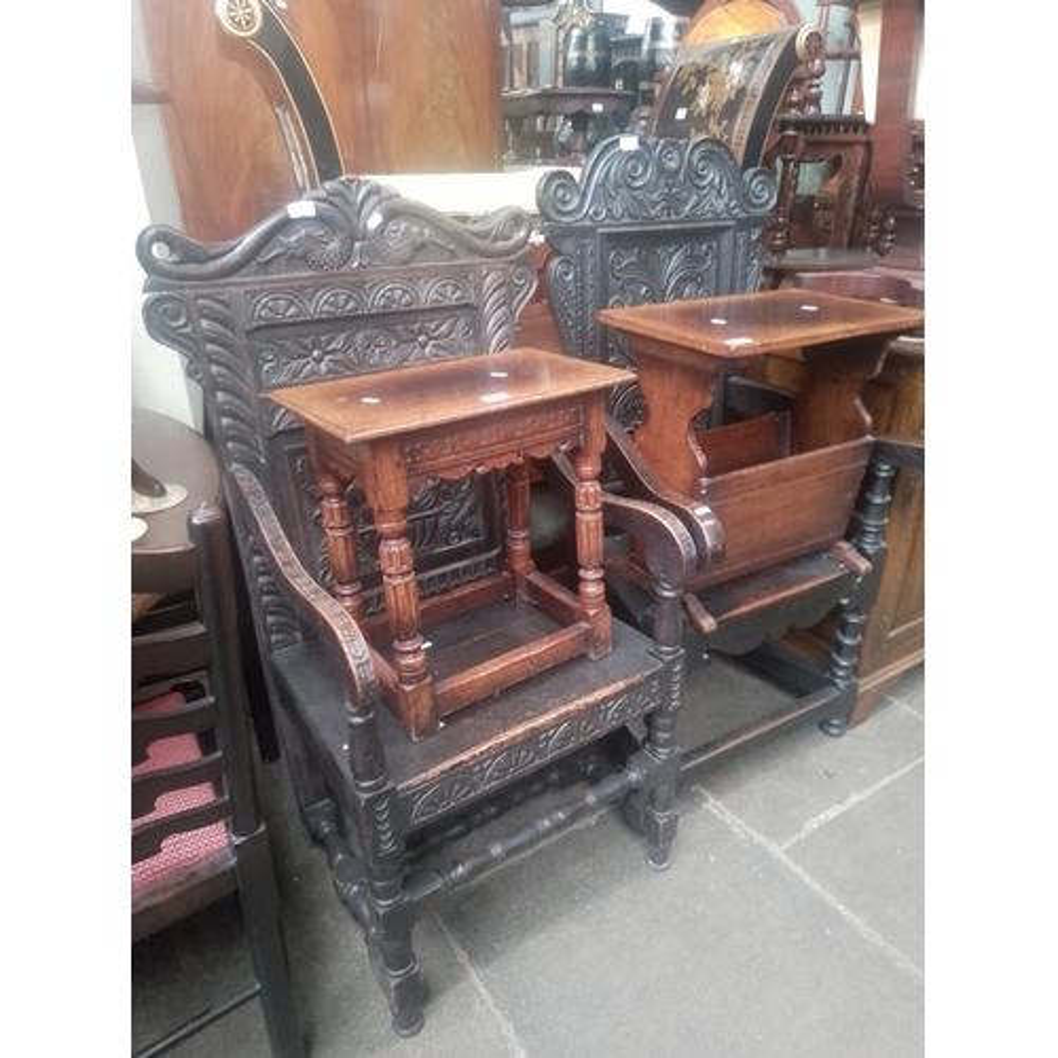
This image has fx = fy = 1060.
<question>For this image, is the small wooden side table at (455,447) less than 2.7m away from the camera? Answer yes or no.</question>
<answer>yes</answer>
<question>I'd like the distance from the camera to the table top with grain at (443,394). Answer in a sentence.</question>
<answer>It's roughly 1.36m from the lens.</answer>
<question>Compute the depth difference, the spot at (722,792) minus the carved back panel at (331,329). Tell me briefly.</question>
<answer>Close to 0.39m.</answer>
